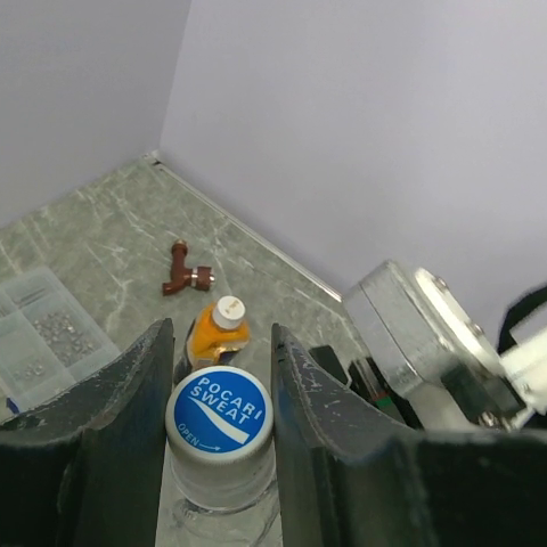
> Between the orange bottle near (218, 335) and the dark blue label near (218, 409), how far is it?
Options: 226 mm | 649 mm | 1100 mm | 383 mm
383 mm
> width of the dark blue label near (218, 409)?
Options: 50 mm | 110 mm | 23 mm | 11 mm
23 mm
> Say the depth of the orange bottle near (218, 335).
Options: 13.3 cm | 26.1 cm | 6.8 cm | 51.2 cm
51.2 cm
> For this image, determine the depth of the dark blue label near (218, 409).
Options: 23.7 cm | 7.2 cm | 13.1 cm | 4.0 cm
13.1 cm
